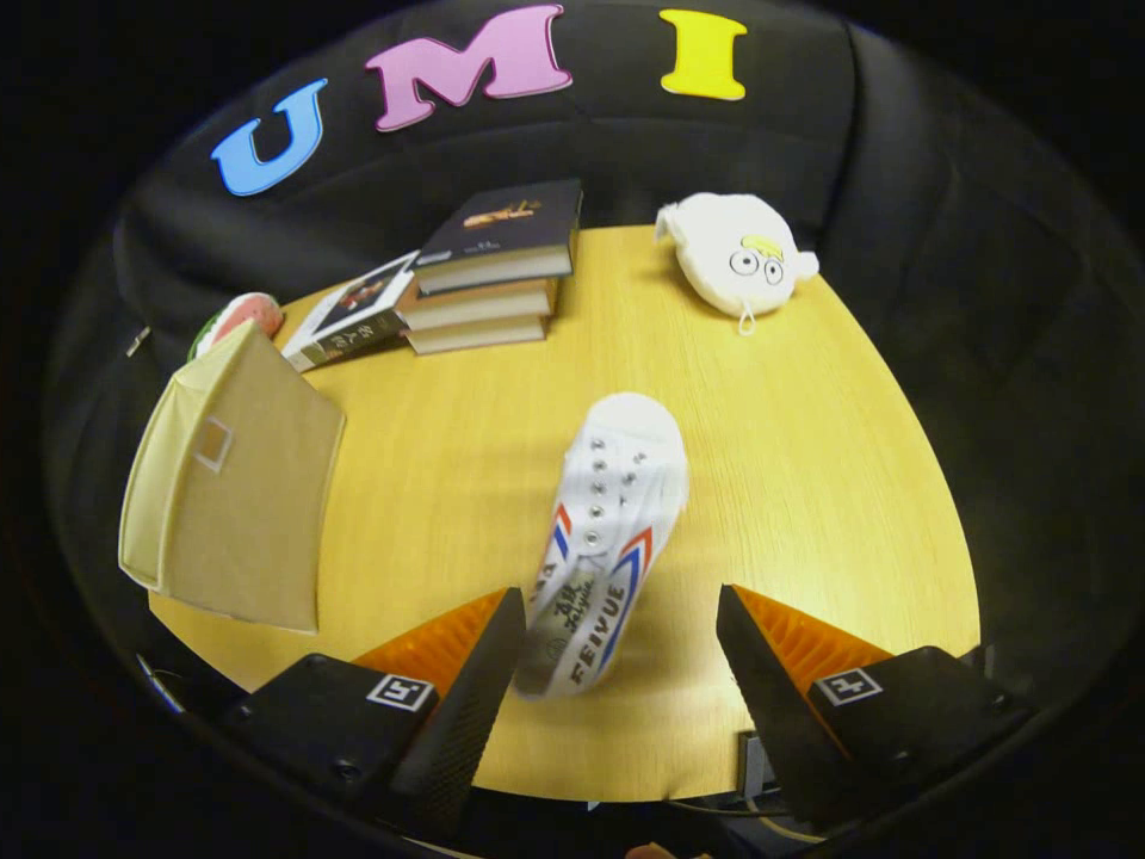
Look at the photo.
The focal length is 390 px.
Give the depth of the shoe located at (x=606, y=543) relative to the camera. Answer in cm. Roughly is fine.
23 cm

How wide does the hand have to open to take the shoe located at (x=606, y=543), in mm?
69 mm

